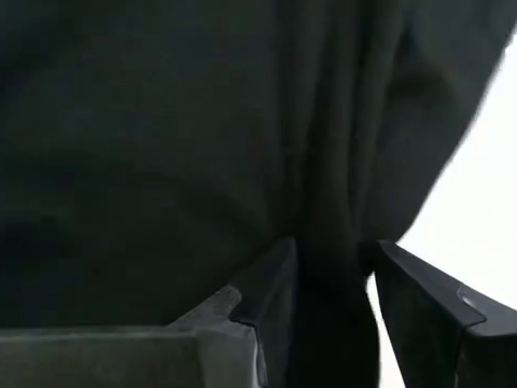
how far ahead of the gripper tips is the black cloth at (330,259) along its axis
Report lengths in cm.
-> 0.5 cm
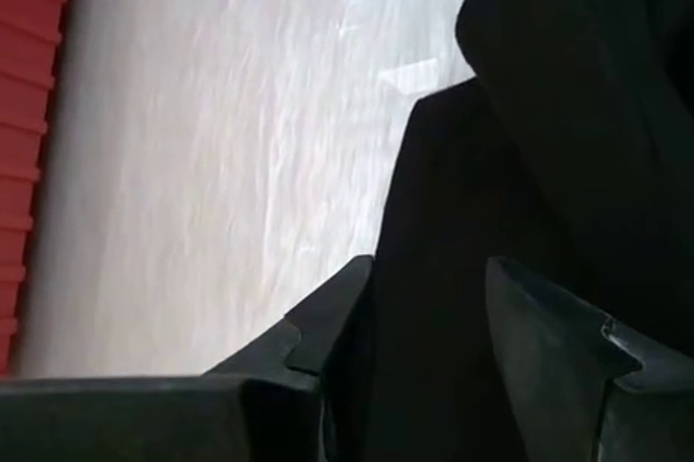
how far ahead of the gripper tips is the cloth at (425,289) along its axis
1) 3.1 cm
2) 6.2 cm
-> 2) 6.2 cm
